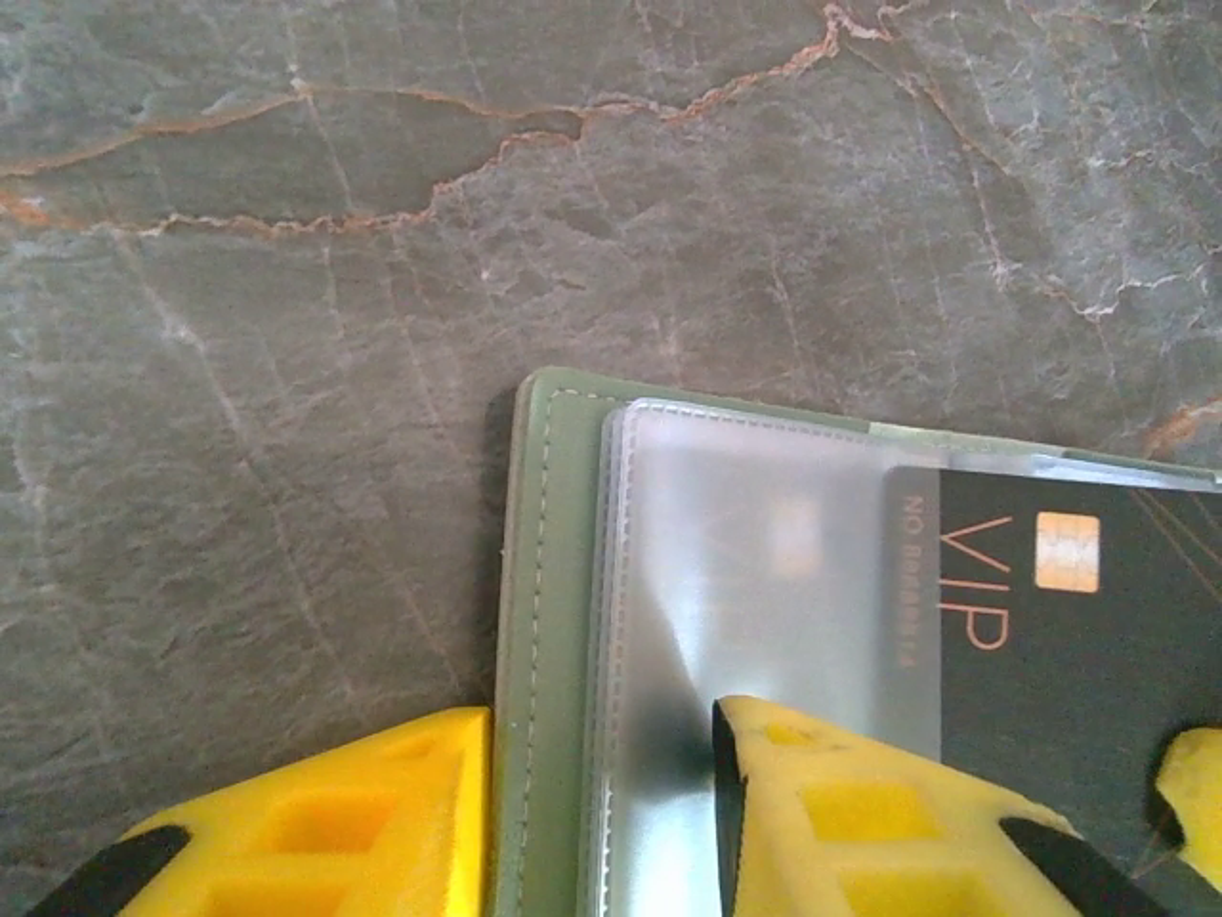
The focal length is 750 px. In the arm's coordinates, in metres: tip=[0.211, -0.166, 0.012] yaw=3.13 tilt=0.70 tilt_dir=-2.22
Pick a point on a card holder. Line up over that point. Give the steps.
Card holder: at (545, 633)
Spot straight below the gripper: (611, 738)
Gap right in the picture ≈ -0.008 m
Gap up in the picture ≈ 0.014 m
Picture right, in the arm's axes = (cos(yaw), sin(yaw)) = (cos(3.13), sin(3.13)) = (-1.000, 0.012)
Picture up, in the arm's axes = (-sin(yaw), cos(yaw)) = (-0.012, -1.000)
Move = gap right * picture right + gap up * picture up = -0.008 * (-1.000, 0.012) + 0.014 * (-0.012, -1.000) = (0.008, -0.014) m
Target = tip + move = (0.211, -0.166) + (0.008, -0.014) = (0.219, -0.180) m
Distance to move = sqrt(0.008^2 + (-0.014)^2) = 0.016 m
Lined up already (within 0.02 m)? 0.016 < 0.02, so yes
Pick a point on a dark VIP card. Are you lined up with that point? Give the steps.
Dark VIP card: at (1070, 652)
Spot straight below the gripper: (611, 738)
Gap right in the picture ≈ 0.086 m
Gap up in the picture ≈ 0.004 m
Picture right, in the arm's axes = (cos(yaw), sin(yaw)) = (cos(3.13), sin(3.13)) = (-1.000, 0.012)
Picture up, in the arm's axes = (-sin(yaw), cos(yaw)) = (-0.012, -1.000)
Move = gap right * picture right + gap up * picture up = 0.086 * (-1.000, 0.012) + 0.004 * (-0.012, -1.000) = (-0.086, -0.003) m
Target = tip + move = (0.211, -0.166) + (-0.086, -0.003) = (0.125, -0.169) m
Distance to move = sqrt((-0.086)^2 + (-0.003)^2) = 0.086 m
Lined up (within 0.02 m)? 0.086 >= 0.02, so no
